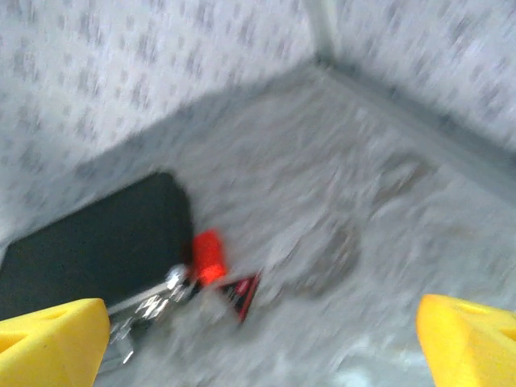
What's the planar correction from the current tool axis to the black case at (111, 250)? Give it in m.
left: 0.187 m; down: 0.163 m
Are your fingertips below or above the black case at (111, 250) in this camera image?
below
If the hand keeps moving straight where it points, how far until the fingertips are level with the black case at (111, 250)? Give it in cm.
26.1 cm
